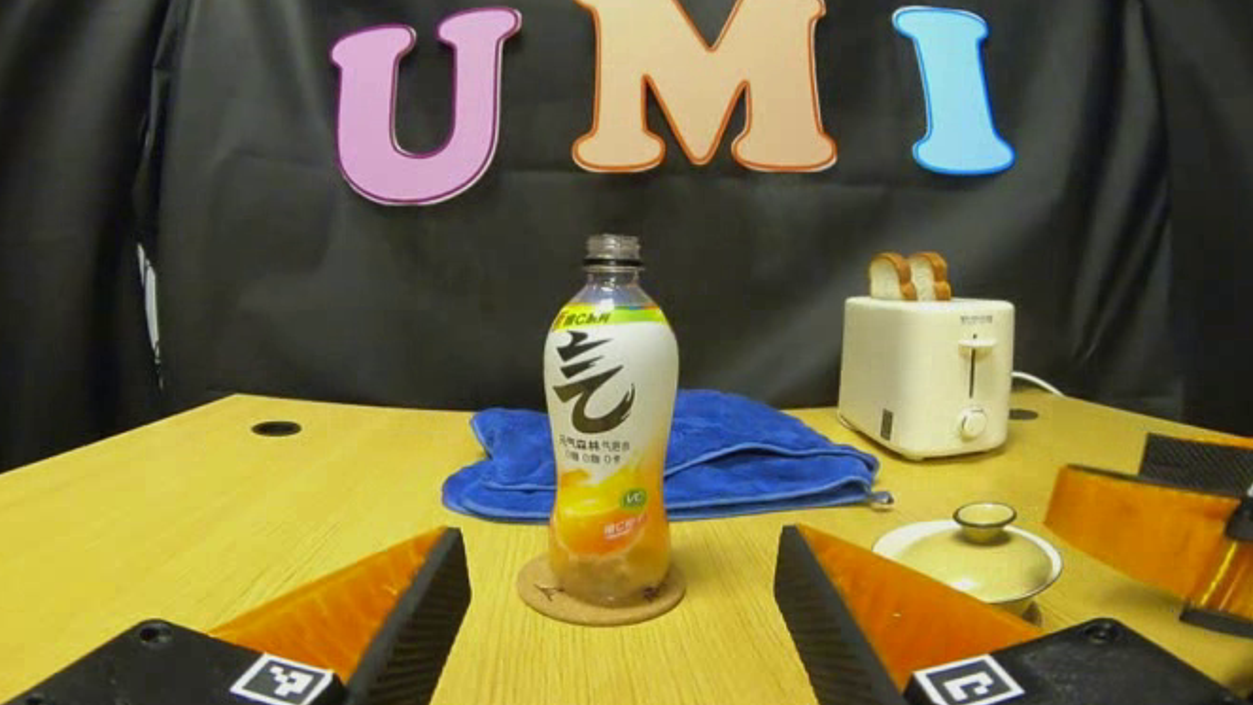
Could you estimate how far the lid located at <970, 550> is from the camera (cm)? 19.6cm.
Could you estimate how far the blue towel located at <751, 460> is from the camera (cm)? 41.0cm.
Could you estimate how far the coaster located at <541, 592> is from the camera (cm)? 26.4cm.
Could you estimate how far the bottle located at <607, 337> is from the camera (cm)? 23.9cm.
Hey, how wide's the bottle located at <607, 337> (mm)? 50mm.
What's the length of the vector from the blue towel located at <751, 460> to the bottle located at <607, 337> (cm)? 23.1cm.
